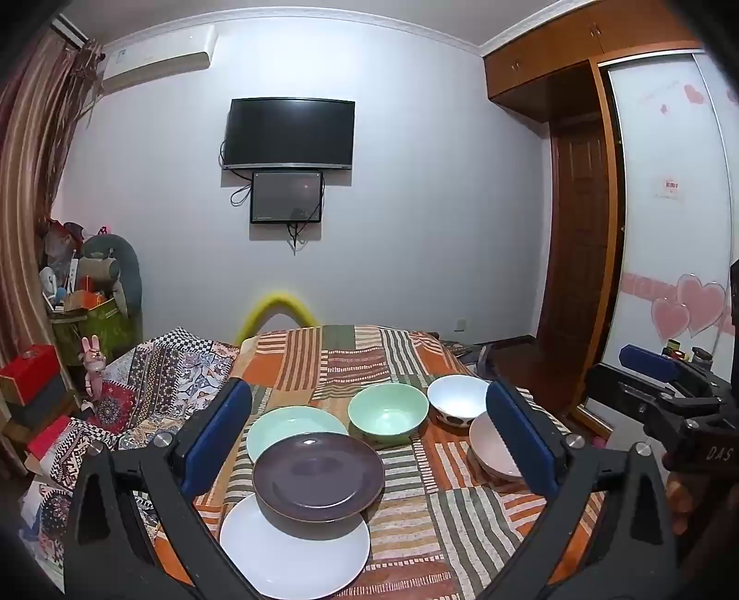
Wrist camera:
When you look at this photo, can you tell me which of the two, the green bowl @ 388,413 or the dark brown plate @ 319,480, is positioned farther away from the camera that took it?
green bowl
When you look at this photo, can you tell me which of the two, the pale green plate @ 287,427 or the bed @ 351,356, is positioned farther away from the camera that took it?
bed
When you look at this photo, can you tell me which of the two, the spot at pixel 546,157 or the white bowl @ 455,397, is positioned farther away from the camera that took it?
spot at pixel 546,157
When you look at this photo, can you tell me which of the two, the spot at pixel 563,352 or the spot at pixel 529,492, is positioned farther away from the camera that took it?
spot at pixel 563,352
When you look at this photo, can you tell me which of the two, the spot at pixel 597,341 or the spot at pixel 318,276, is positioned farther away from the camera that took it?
spot at pixel 318,276
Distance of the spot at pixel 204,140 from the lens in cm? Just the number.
125.8
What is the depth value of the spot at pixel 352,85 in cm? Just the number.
141.0
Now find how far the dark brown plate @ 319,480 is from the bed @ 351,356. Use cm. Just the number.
53.2
